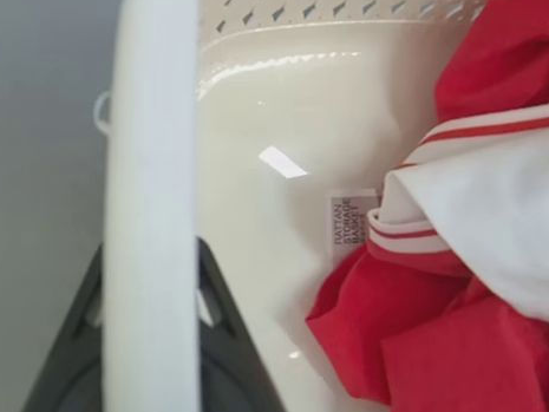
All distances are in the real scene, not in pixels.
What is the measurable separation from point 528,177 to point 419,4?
0.078 metres

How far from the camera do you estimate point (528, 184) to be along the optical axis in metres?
0.208

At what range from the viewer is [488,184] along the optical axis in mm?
208

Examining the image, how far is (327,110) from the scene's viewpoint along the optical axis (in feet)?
0.818

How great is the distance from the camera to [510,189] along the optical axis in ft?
0.681

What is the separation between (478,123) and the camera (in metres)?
0.228

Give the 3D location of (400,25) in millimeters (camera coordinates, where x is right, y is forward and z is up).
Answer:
(48, 248, 72)

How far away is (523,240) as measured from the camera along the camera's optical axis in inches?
8.05

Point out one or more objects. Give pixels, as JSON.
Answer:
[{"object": "small white sticker", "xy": [350, 220]}]

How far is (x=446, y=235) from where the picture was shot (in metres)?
0.204

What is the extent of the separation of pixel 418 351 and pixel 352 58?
0.118 m

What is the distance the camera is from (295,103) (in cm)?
24.5

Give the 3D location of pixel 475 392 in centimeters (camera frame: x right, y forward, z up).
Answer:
(6.5, 21.1, -6.3)
